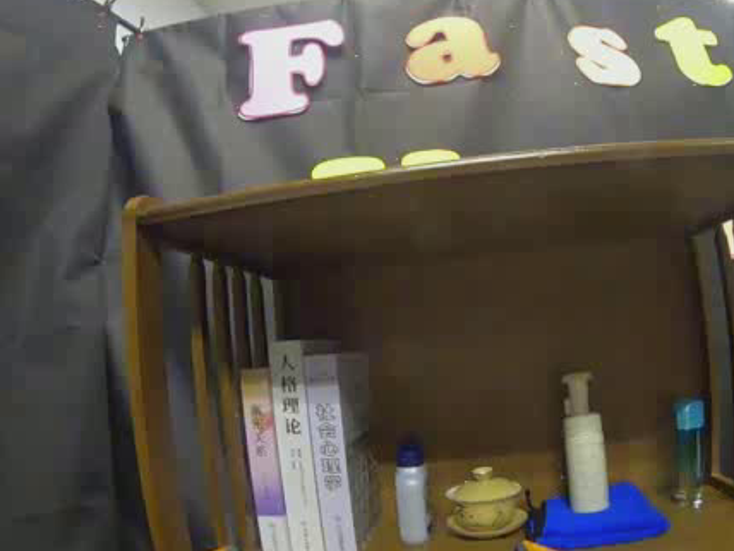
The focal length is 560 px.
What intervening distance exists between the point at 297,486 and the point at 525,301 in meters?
0.366

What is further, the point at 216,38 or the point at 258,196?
the point at 216,38

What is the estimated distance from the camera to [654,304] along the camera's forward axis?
0.634 metres

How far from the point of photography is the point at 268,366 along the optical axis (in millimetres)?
586

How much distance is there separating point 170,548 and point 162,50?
1454 millimetres

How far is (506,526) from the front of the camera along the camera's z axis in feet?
1.718

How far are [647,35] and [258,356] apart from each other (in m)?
1.409

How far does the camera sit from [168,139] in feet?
4.143

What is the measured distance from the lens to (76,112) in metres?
1.156

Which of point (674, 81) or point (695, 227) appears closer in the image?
point (695, 227)

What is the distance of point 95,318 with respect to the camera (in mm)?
994

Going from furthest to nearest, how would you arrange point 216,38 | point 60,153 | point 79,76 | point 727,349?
point 216,38 → point 79,76 → point 60,153 → point 727,349

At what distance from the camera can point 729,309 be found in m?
0.521

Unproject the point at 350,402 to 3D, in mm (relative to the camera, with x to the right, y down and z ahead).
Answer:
(-17, 151, 572)

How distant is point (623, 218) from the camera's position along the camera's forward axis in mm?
516

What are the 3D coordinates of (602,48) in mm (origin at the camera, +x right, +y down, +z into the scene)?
(608, -689, 1266)

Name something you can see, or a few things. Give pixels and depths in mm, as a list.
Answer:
- slatted wooden hutch (493, 191): 401 mm
- white pump bottle (585, 448): 547 mm
- saucer (477, 532): 521 mm
- teal cap (691, 416): 517 mm
- folded blue cloth (604, 519): 491 mm
- blue cap (410, 452): 556 mm

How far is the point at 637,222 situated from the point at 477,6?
1.132m
